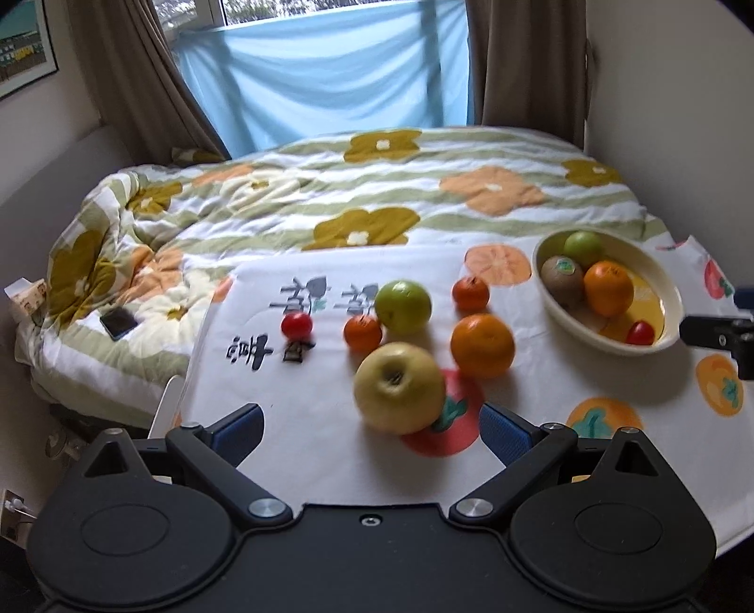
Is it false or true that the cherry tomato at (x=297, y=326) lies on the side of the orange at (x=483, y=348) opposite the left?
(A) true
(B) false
B
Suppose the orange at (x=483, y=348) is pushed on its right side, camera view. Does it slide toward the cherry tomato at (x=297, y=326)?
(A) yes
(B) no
A
